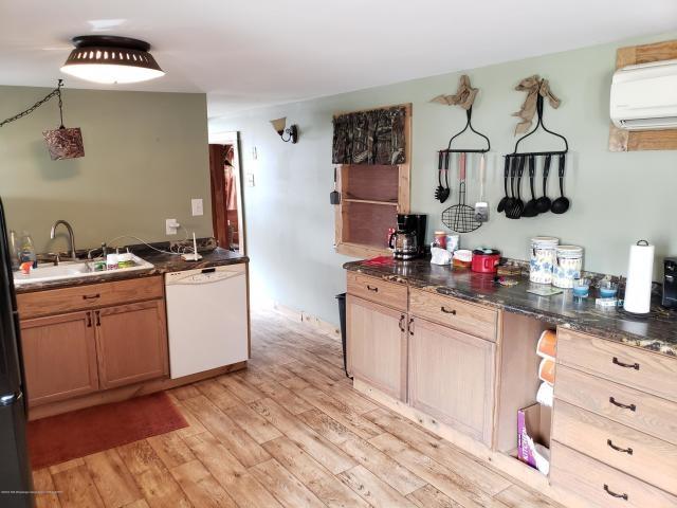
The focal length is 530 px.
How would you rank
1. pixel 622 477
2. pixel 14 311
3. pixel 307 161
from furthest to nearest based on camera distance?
pixel 307 161 > pixel 622 477 > pixel 14 311

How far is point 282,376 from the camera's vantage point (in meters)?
3.80

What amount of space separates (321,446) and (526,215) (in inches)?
66.6

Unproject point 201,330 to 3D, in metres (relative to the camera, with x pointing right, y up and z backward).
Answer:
(-0.93, -0.52, -3.60)

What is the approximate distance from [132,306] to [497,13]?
2616 millimetres

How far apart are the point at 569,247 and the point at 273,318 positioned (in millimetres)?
3139

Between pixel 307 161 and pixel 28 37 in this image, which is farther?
pixel 307 161

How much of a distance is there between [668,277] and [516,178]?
3.26ft

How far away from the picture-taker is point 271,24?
2.13 m

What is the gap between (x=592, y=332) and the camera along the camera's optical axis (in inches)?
82.4

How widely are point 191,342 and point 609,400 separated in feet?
8.35

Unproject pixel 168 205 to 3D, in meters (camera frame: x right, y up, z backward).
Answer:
(-1.30, 0.37, -4.05)

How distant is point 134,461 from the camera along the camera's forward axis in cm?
272

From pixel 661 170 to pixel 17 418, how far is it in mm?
2623

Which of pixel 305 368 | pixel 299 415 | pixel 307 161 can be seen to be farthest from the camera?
pixel 307 161

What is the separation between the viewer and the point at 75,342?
3.16 metres

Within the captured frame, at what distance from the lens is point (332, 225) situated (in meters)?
4.44

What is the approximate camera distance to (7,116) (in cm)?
340

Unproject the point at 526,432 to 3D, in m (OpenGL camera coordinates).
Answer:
(0.93, -0.88, -2.61)

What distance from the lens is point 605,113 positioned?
256cm

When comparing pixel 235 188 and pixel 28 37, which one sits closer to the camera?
pixel 28 37

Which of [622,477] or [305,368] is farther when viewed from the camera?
[305,368]

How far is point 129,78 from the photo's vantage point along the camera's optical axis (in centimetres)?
256
